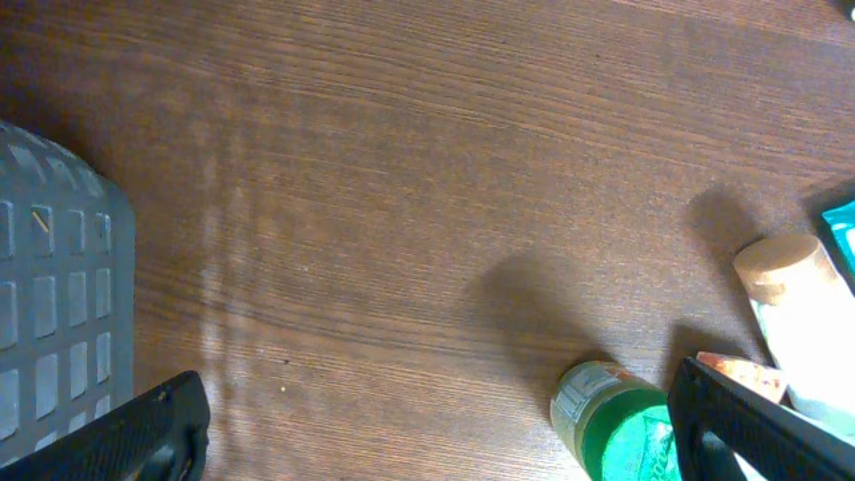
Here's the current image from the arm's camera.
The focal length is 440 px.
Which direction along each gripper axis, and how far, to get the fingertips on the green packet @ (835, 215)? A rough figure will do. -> Move the gripper 29 cm to the right, 4 cm down and 21 cm forward.
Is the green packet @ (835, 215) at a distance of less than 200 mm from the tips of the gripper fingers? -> no
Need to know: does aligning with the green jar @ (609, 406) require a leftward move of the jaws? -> no
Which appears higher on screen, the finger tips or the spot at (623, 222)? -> The spot at (623, 222) is higher in the image.
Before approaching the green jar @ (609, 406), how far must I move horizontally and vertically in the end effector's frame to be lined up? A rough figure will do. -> To line the gripper up with the green jar @ (609, 406) in its own frame, it should move 10 cm to the right and 11 cm down.
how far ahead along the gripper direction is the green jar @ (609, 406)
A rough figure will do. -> 10 cm from the fingertips.
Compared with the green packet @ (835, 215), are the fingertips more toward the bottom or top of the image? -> The fingertips are nearer the bottom of the image than the green packet @ (835, 215).
